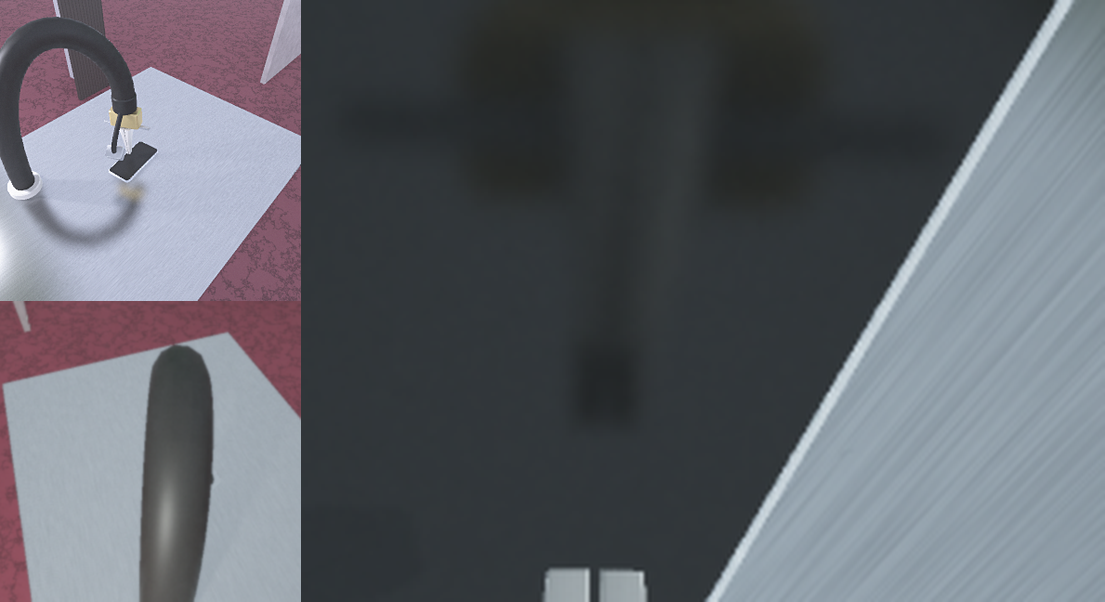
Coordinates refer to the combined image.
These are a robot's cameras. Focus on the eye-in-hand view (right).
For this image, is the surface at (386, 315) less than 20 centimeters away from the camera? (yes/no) Yes.
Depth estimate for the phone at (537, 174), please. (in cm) 9.4 centimeters.
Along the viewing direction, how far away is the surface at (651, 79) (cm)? 9.0 centimeters.
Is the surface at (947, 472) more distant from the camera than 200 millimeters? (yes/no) No.
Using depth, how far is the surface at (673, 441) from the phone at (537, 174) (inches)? 1.4 inches.
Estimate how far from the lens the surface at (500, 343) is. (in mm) 103 millimeters.
